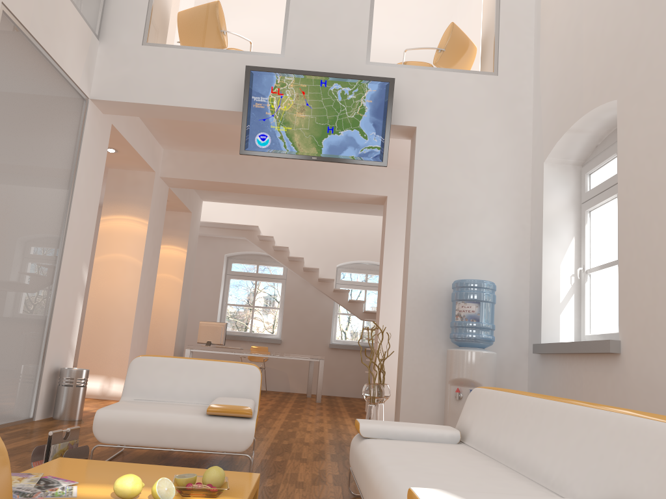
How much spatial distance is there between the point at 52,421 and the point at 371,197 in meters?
4.83

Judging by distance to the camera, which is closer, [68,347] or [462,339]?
[462,339]

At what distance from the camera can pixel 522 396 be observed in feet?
8.39

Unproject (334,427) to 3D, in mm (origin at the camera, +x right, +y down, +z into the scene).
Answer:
(18, 1942, 6297)

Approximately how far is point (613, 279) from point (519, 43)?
2491 mm

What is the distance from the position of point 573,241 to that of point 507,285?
0.69 metres

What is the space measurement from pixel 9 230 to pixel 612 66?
456 centimetres

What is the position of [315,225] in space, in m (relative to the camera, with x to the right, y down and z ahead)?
(-0.36, -0.50, 11.91)

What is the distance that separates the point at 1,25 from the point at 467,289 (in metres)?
4.05

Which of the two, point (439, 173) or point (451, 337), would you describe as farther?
point (439, 173)

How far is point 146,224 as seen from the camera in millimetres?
7614

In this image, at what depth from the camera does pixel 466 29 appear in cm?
577

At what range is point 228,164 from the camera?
800 centimetres

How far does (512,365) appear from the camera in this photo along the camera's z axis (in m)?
5.16

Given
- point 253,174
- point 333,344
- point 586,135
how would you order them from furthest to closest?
point 333,344, point 253,174, point 586,135

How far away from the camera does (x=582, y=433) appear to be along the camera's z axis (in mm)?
1922

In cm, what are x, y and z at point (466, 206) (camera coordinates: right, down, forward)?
(126, -40, 542)

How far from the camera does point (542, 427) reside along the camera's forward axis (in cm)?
223

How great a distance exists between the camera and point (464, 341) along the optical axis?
4.79m

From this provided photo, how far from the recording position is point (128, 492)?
2172 millimetres

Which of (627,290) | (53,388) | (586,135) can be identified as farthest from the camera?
(53,388)

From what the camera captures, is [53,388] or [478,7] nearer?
[53,388]

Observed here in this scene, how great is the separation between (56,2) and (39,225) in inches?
72.4
